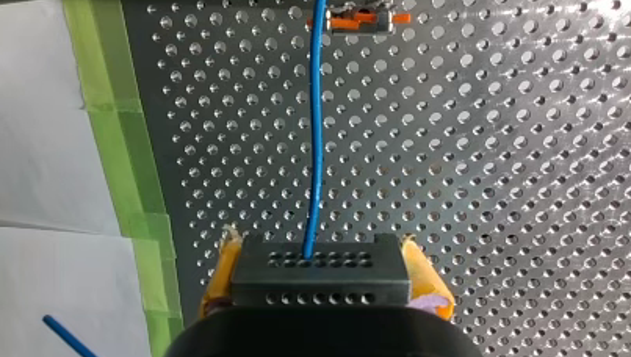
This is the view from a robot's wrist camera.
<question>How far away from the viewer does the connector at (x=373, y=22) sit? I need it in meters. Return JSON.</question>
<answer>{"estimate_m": 0.185}</answer>
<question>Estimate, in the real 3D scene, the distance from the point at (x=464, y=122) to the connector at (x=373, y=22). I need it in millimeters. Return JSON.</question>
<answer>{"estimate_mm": 188}</answer>
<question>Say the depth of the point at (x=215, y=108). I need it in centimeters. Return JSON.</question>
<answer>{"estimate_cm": 37.9}</answer>
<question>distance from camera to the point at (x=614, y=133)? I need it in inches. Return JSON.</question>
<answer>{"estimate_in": 13.2}</answer>
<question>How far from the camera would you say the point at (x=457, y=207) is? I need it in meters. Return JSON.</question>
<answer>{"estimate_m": 0.375}</answer>
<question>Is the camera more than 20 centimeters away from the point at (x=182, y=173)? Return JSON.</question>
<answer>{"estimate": true}</answer>
